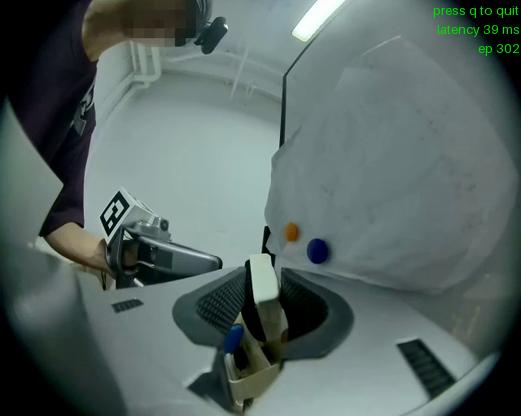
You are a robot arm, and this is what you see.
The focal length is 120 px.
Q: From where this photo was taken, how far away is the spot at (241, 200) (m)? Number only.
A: 1.44
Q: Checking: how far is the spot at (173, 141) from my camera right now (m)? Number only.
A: 1.19
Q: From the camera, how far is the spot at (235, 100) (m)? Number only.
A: 1.53
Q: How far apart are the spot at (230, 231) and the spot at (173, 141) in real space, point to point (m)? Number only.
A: 1.28
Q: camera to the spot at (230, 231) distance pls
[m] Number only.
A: 1.35
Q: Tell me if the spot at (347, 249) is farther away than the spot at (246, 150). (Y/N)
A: N
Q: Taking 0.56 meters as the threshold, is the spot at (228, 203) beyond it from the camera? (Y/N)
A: Y
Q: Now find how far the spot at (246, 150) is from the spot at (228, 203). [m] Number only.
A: 0.75
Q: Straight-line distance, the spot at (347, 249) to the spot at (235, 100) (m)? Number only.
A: 2.25
